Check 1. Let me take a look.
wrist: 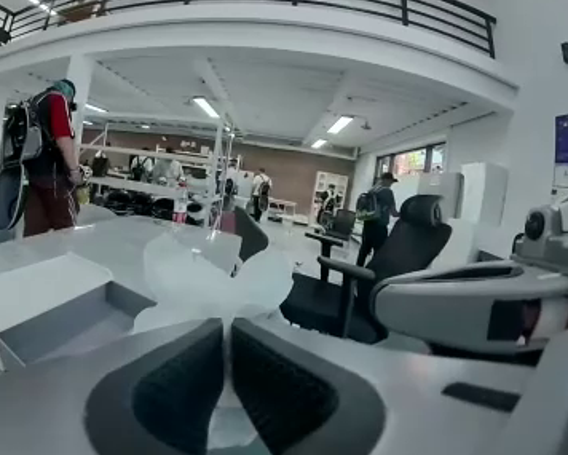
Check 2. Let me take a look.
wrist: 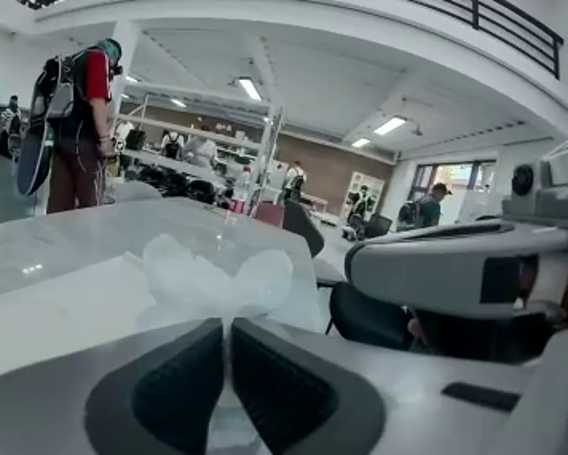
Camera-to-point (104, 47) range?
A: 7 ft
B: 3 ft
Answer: B
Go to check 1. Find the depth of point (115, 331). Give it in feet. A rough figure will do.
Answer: 1 ft
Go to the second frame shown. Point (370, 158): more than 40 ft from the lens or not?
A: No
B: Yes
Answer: A
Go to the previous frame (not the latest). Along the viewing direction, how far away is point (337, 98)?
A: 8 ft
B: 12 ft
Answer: B
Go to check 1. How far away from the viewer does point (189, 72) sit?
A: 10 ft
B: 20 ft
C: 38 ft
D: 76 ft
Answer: A
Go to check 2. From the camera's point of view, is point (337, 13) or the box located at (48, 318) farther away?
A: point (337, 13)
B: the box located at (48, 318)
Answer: A
